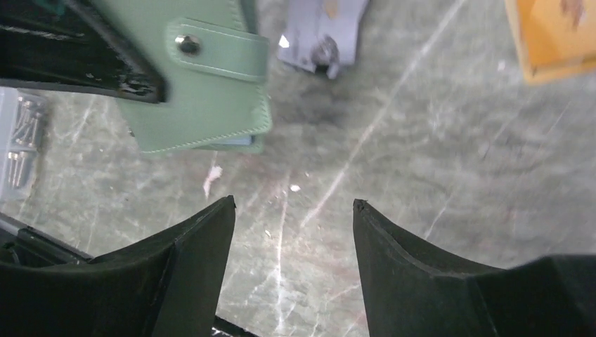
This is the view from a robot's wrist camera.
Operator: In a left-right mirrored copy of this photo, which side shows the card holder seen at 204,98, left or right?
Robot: right
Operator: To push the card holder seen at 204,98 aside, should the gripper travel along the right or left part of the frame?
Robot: left
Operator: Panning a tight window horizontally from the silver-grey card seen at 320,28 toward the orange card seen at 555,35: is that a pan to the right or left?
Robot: right
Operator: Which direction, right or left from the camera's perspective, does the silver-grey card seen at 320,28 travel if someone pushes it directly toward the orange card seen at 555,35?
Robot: right
